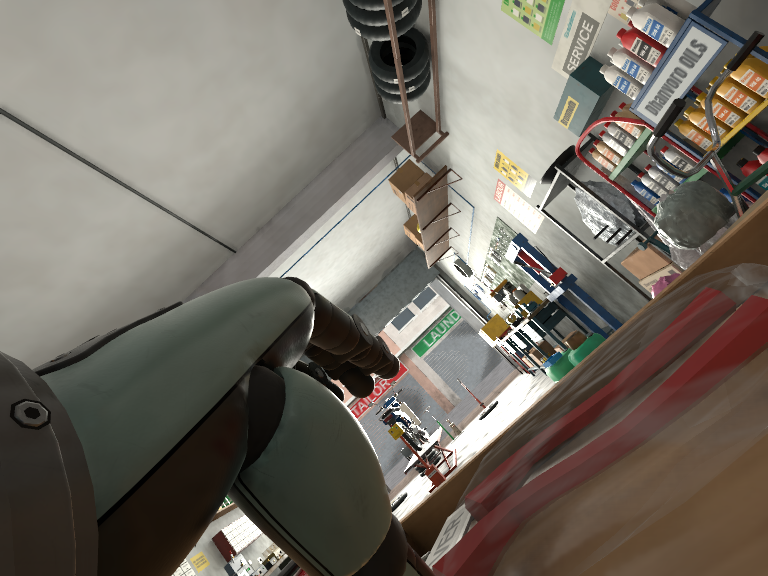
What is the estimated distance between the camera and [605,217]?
2856mm

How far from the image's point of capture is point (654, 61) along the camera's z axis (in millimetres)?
1719

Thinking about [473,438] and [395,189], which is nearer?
[395,189]

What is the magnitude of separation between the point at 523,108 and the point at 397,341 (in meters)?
19.720

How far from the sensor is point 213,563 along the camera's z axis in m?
5.131

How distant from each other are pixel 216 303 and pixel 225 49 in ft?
13.227

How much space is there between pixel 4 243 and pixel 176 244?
1.523m

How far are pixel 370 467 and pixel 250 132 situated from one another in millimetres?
4635

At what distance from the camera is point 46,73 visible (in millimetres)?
2691

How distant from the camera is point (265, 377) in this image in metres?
0.088

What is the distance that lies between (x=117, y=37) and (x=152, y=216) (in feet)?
5.569

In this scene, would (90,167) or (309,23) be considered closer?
(90,167)

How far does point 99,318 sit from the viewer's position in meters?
4.643

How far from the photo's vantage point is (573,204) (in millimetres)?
3629

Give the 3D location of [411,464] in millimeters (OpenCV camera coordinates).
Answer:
(416, 2671, 6455)

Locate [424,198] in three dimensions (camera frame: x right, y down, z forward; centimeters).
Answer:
(50.6, -111.9, 533.1)

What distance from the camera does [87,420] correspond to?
5.7 cm

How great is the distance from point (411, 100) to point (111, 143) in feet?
8.013

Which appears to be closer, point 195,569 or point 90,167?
point 90,167

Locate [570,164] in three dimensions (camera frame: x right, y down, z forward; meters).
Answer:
(1.231, -0.815, 2.815)

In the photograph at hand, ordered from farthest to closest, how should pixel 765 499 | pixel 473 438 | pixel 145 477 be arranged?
pixel 473 438 → pixel 765 499 → pixel 145 477

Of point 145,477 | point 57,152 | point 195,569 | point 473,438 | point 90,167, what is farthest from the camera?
point 473,438

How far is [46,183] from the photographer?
3.187 m
